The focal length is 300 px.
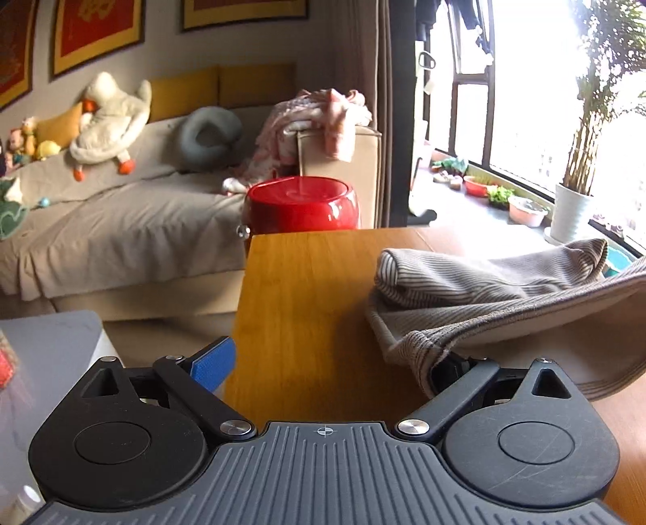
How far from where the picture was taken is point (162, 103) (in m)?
1.121

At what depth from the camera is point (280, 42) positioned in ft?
4.013

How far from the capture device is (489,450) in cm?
4.7

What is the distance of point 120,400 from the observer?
0.200ft

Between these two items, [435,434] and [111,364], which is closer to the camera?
[435,434]

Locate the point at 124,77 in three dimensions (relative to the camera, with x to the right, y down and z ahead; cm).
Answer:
(-103.7, -98.2, 107.8)

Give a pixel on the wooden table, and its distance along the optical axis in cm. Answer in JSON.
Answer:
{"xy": [307, 307], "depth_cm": 24.3}

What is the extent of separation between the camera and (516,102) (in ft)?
5.178

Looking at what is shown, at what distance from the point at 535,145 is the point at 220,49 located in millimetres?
1952

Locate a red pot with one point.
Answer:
(303, 206)

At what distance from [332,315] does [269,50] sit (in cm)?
154.2

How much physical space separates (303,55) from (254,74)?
0.933 feet

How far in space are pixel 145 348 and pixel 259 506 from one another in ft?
3.276

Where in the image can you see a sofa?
(121,218)

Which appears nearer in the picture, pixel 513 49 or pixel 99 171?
pixel 99 171

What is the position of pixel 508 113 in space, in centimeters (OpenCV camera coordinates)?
(133.4, -110.3, 167.7)

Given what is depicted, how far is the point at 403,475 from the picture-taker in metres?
0.045

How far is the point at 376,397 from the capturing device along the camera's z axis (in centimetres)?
16.6

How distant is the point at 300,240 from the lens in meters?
0.333

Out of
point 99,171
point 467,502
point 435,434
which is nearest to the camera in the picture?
point 467,502

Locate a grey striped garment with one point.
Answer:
(485, 290)
